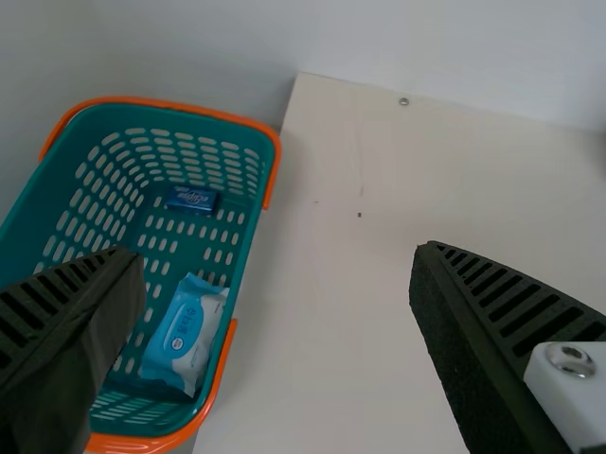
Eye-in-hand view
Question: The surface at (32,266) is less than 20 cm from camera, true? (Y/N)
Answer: N.

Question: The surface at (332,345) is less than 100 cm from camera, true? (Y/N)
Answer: Y.

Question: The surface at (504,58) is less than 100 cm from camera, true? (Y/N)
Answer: Y.

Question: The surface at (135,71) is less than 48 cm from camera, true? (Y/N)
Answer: N.

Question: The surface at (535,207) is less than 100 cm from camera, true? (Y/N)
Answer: Y.

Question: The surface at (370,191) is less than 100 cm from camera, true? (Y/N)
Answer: Y.

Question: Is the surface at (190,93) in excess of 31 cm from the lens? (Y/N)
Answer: Y.

